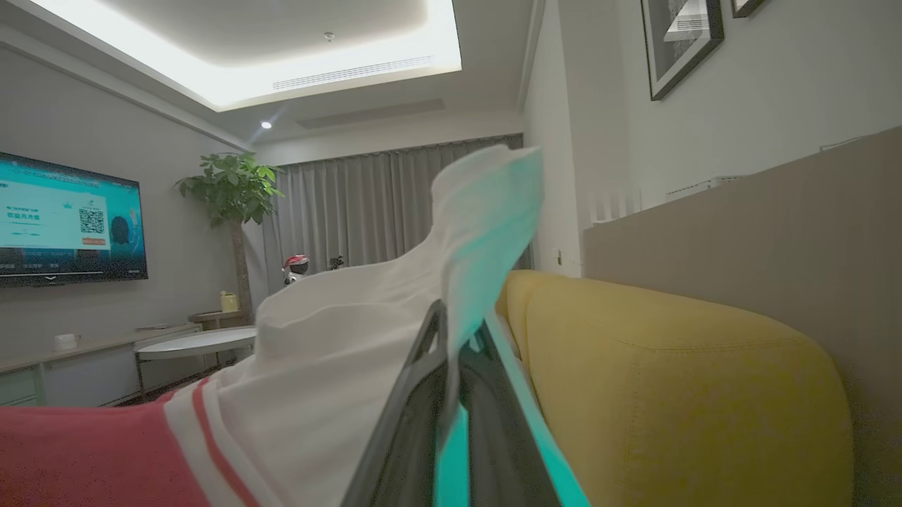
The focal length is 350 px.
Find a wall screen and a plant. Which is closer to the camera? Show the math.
Wall screen: at (67, 225), depth ≈ 199.4 cm
Plant: at (232, 191), depth ≈ 311.7 cm
Comparison: 199.4 < 311.7
Closer: wall screen
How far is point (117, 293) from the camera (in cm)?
234.0
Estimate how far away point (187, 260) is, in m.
2.925
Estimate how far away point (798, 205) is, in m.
0.494
